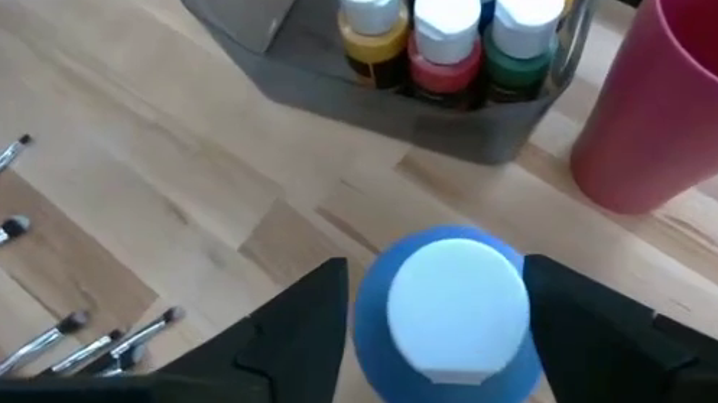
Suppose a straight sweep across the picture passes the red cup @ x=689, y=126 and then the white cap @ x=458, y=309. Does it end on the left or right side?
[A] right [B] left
B
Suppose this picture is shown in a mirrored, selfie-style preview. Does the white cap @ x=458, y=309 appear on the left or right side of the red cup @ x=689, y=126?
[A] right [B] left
A
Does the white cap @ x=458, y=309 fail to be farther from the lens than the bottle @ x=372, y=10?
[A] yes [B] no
A
